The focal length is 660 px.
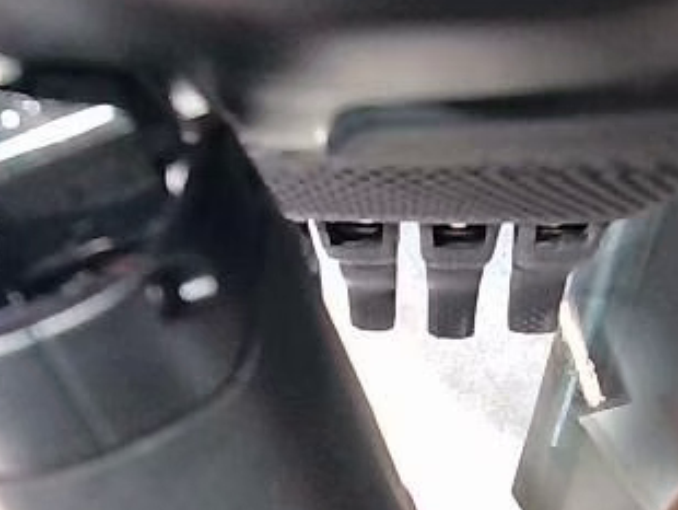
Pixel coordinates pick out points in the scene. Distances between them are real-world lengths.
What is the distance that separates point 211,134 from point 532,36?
0.029 metres

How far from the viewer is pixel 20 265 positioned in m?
0.063

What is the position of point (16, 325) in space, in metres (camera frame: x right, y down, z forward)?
(-0.027, 0.006, 0.059)

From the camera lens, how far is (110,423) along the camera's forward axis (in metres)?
0.063

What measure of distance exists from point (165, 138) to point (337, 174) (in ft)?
0.066

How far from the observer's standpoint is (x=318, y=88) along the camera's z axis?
0.185 ft

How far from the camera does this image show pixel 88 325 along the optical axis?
2.33 inches

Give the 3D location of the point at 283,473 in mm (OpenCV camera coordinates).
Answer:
(-6, 24, 71)

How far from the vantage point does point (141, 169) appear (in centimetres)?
6.0

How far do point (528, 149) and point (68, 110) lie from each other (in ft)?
0.124

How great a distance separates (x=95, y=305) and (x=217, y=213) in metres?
0.014

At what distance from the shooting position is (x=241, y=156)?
6.6 centimetres

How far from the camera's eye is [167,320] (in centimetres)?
6.2

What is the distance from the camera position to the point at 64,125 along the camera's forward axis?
59 millimetres

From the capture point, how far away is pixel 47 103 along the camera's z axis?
59mm

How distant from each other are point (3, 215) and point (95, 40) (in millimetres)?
18

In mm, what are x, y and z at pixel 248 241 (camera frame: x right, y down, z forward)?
(-9, -1, 68)
